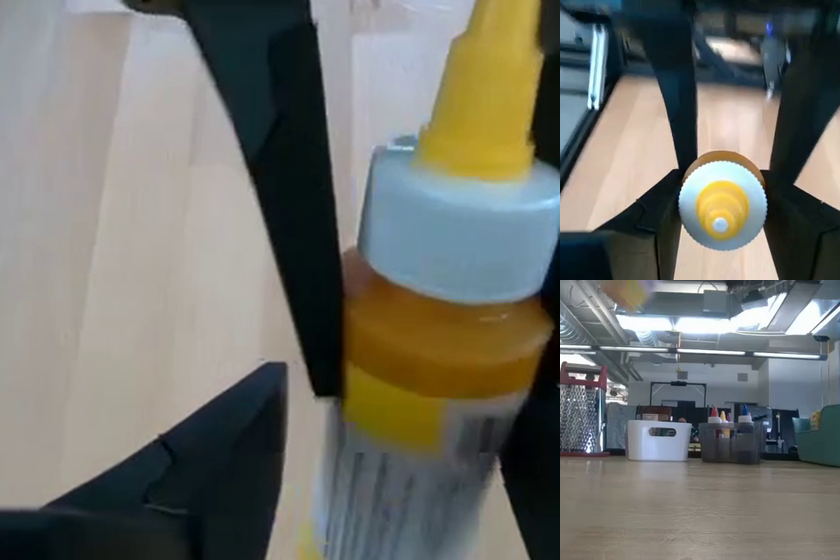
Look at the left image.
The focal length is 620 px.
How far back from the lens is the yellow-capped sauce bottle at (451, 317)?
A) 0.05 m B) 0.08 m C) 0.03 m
B

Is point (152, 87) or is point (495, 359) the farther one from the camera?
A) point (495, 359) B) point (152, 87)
B

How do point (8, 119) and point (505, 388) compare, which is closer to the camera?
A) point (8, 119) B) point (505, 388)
B

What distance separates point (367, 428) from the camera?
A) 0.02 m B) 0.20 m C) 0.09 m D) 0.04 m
C

